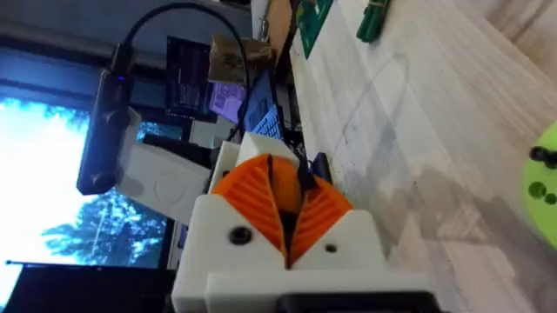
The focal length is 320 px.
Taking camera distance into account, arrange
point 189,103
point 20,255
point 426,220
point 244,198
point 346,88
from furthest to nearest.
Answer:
point 20,255
point 189,103
point 346,88
point 426,220
point 244,198

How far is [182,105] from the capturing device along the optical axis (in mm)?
2142

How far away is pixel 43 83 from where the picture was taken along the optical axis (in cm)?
297.2

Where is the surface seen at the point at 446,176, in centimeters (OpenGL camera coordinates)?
(14.2, -2.2, -27.5)

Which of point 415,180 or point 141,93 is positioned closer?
point 415,180

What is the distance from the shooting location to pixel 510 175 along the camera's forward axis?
221 millimetres

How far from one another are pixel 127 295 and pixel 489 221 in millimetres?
1906

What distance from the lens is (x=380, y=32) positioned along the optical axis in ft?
1.39

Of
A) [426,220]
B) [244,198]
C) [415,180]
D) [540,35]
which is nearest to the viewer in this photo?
[244,198]

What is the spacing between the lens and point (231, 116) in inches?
82.18

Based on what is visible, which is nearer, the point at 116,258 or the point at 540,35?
the point at 540,35

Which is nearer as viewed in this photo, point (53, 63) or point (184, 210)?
point (184, 210)

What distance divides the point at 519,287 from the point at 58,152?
369.4cm

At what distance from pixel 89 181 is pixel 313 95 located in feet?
1.43

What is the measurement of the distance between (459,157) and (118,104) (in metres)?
0.29

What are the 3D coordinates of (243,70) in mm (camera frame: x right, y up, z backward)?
(-174, 362, -1427)

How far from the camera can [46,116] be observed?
10.013 ft

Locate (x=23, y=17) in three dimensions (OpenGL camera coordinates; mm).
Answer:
(-2221, 1153, -2733)

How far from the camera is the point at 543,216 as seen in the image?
17.8cm

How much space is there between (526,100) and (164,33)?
127.82 inches

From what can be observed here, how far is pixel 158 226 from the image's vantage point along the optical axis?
3.25 m

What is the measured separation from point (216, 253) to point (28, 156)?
3744mm

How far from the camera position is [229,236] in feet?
0.39
